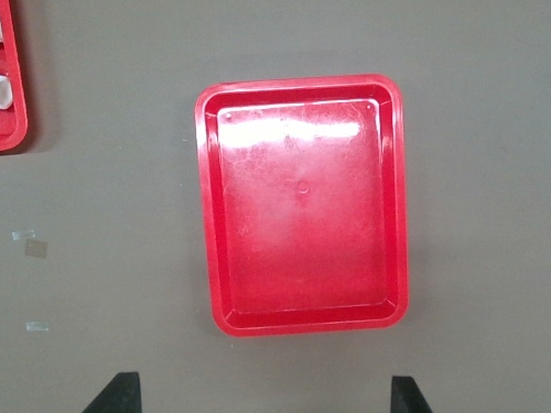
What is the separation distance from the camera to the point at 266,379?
1.985 ft

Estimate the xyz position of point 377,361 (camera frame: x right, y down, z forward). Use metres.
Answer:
(0.147, 0.224, 0.596)

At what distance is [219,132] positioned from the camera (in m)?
0.58

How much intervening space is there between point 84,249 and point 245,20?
1.245 ft

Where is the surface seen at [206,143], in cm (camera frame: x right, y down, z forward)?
(-8.7, -7.9, 55.3)

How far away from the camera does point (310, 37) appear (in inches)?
22.40

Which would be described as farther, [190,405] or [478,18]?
[190,405]

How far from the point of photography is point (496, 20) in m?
0.56

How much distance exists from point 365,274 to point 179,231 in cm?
26.5

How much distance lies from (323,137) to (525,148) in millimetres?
276

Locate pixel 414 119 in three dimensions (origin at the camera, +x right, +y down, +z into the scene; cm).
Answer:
(18.8, -11.7, 57.0)

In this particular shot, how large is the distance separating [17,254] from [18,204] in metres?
0.07

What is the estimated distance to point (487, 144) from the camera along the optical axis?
0.57 meters

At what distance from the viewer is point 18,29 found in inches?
22.99

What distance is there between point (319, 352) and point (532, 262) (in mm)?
329

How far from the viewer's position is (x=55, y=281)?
1.993 ft

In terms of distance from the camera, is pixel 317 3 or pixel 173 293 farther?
pixel 173 293

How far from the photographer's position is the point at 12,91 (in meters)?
0.57

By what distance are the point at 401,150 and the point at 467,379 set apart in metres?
0.35

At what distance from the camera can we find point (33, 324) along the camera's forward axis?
61.3cm
